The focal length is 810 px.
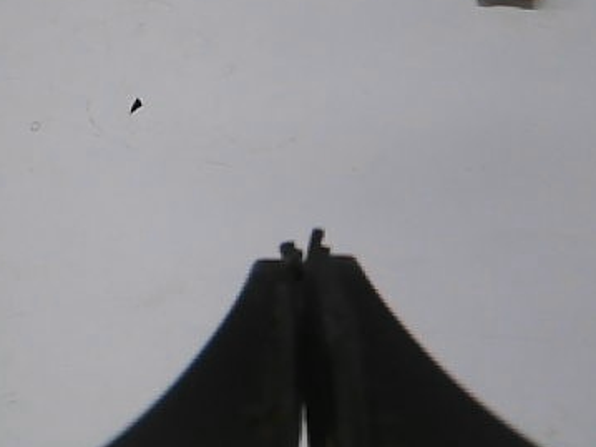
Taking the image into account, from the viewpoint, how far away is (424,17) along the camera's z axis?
1.508ft

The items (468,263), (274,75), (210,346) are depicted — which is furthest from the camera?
(274,75)

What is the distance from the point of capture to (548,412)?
341mm

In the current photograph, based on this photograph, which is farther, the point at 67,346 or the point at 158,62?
the point at 158,62

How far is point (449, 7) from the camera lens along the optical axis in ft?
1.521

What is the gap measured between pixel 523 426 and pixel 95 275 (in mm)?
194

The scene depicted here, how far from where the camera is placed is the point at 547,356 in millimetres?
354

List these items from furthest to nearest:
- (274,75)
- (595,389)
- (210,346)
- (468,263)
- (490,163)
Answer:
(274,75) → (490,163) → (468,263) → (595,389) → (210,346)

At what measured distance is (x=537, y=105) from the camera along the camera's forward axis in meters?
0.425

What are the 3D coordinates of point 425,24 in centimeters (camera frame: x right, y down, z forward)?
(7.4, -11.4, 45.7)

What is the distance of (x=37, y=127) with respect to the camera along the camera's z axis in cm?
41.8

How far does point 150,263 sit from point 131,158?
6.1 centimetres

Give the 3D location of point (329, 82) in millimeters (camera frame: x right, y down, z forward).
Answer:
(17, -76, 435)

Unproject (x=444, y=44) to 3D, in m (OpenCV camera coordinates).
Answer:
(0.082, -0.100, 0.449)

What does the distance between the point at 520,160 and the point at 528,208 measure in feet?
0.093

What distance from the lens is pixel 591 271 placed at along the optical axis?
374 millimetres

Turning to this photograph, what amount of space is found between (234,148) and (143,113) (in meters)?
0.054

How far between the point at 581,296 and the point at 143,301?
194 millimetres

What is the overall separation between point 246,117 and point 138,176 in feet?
0.210

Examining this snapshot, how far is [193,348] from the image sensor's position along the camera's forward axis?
358 millimetres

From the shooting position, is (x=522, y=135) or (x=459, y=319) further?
(x=522, y=135)

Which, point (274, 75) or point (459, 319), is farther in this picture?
point (274, 75)

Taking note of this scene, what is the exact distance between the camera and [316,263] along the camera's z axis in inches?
4.69
